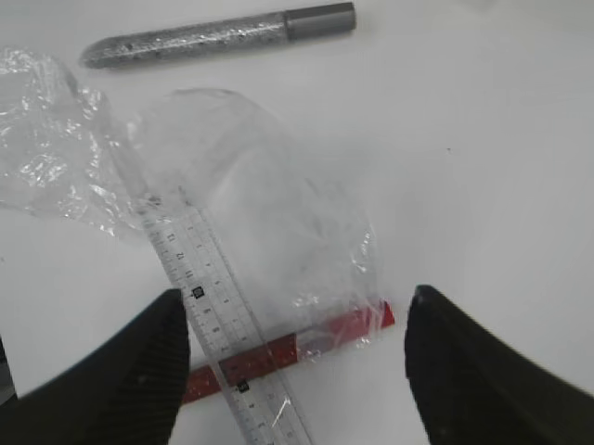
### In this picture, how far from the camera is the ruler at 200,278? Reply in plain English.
It's 9.0 in away.

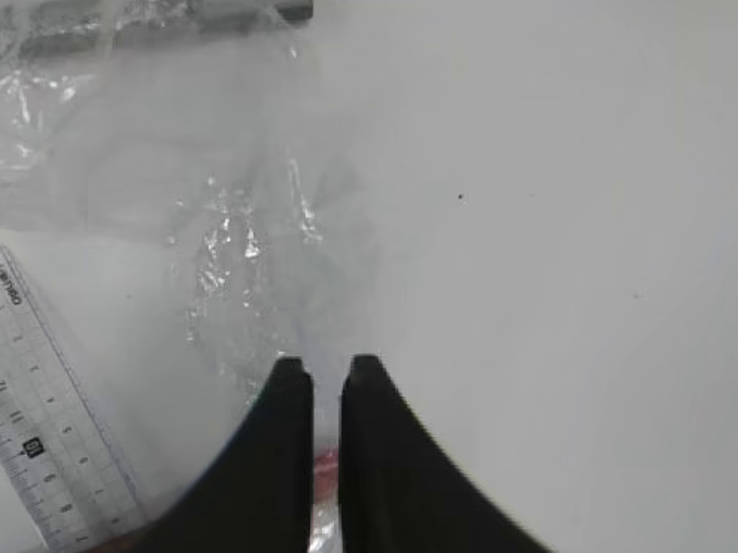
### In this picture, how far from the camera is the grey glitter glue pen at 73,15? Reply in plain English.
It's 7.4 in away.

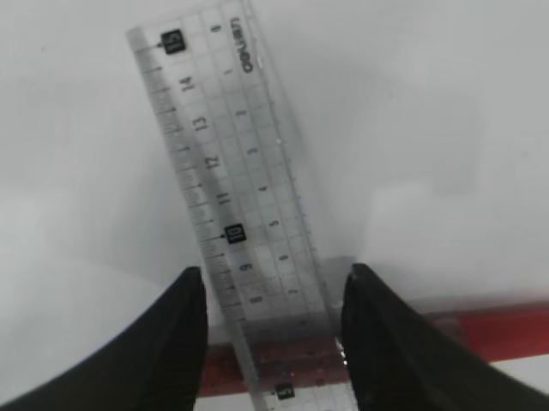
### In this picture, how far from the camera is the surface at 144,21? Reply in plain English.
It's 4.0 in away.

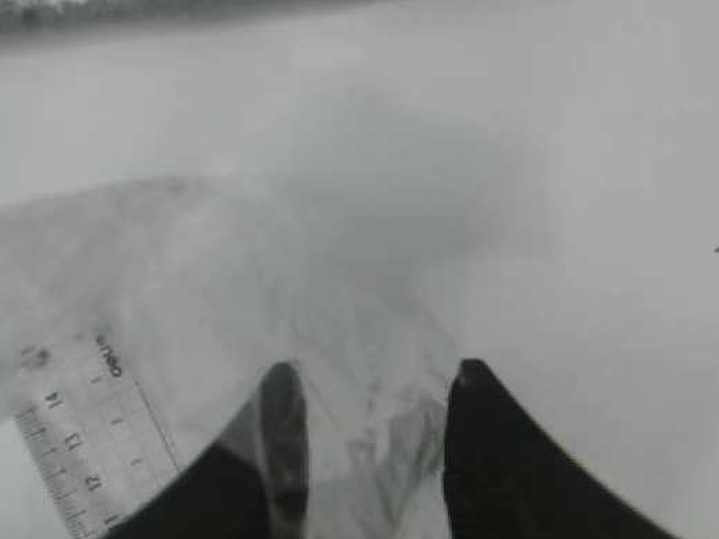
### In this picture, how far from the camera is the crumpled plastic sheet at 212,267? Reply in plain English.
It's 5.7 in away.

